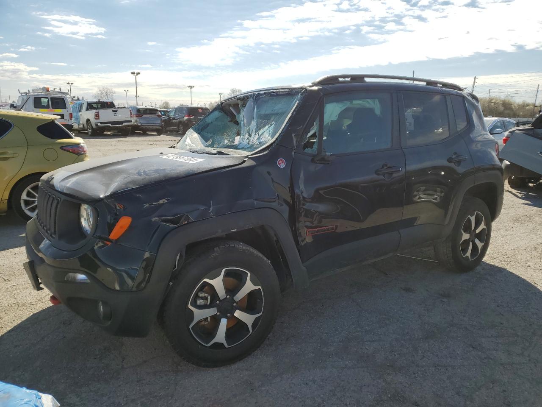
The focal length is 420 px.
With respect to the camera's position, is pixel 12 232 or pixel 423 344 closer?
pixel 423 344

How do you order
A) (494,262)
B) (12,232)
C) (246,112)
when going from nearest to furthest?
(246,112) → (494,262) → (12,232)

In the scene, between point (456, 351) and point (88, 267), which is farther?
point (456, 351)

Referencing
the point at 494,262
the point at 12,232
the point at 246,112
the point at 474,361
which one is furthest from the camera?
the point at 12,232

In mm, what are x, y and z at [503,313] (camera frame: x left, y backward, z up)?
(-1944, -3473, -922)

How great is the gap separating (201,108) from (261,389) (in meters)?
23.7

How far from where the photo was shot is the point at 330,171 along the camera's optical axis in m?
3.01

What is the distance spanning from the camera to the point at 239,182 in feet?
8.63

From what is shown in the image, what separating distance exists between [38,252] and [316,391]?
195 cm

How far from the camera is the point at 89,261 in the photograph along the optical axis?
2.34m

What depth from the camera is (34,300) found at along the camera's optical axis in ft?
11.8

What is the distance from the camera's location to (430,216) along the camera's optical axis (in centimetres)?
373

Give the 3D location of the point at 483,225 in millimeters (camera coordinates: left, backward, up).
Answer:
(-2193, -4293, -230)

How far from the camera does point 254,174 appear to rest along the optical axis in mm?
2703

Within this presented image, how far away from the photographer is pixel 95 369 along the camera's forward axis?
8.73 feet

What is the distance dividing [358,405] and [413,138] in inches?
88.1

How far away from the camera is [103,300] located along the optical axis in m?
2.35

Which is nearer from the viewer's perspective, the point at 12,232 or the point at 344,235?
the point at 344,235

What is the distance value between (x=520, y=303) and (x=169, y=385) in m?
3.04

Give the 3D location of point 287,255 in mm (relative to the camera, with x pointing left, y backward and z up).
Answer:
(-113, -2803, -347)

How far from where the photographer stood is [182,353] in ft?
8.32

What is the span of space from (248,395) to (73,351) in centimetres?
129

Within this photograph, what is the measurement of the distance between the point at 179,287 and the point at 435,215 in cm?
246
